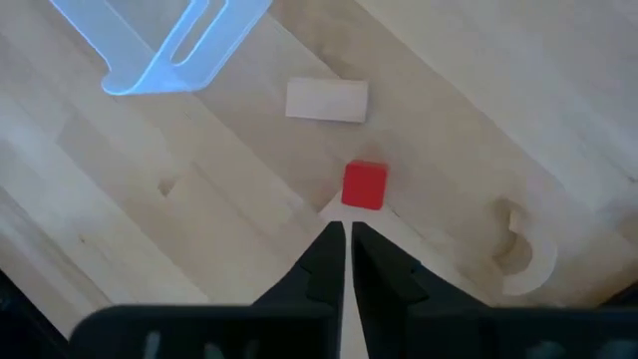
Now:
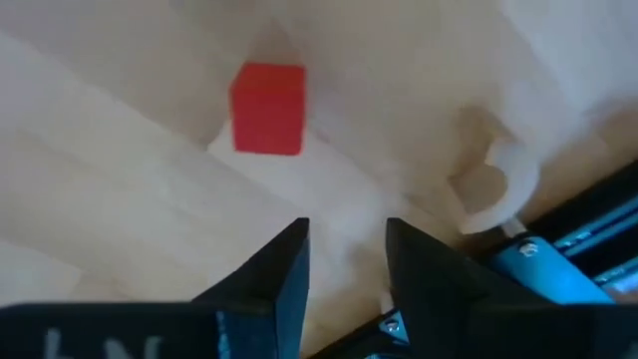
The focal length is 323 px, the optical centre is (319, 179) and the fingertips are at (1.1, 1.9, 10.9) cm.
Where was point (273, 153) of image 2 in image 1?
[364, 205]
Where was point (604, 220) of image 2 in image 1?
out of view
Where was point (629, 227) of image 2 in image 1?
out of view
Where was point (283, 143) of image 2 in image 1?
[371, 199]
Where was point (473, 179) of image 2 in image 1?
[511, 256]
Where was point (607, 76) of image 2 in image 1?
[609, 184]
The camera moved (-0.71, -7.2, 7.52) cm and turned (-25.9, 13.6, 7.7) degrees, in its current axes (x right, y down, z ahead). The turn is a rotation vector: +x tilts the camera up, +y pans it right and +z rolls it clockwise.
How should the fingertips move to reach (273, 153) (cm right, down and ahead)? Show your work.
In image 1: (364, 205)
Lens distortion: small
Corrected for the turn = (364, 205) rotated by (25.9, -13.6, -7.7) degrees = (279, 52)
Shift in y = 52 − 153 = -101 px
Pixels from centre = 52 − 179 = -127 px
Depth = (focal length × move down − pixels from centre × move ahead) / shift = (323 × (-7.2) − (-127) × 7.52) / (-101) = (-2325.6 − (-955.04)) / (-101) = -1370.56 / (-101) = 13.6 cm
Right of the camera = (x − centre x) × depth / focal length = (273 − 319) × 13.6 / 323 = -1.9 cm
Down from the camera = (y − centre y) × depth / focal length = (153 − 179) × 13.6 / 323 = -1.1 cm
Offset = (right, down, depth) − fingertips = (-1.9, -1.1, 13.6) − (1.1, 1.9, 10.9) = (-3.0, -3.0, 2.7) cm
Would the fingertips close on that exact spot? no
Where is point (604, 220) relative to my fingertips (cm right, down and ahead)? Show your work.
In image 1: out of view, so can't triangulate
Depth by eye ≈ 18.7 cm
Right of the camera ≈ 16.8 cm
Down from the camera ≈ 2.4 cm
Offset = (right, down, depth) − fingertips = (16.8, 2.4, 18.7) − (1.1, 1.9, 10.9) = (15.7, 0.5, 7.8) cm
Would the fingertips close on that exact spot? no
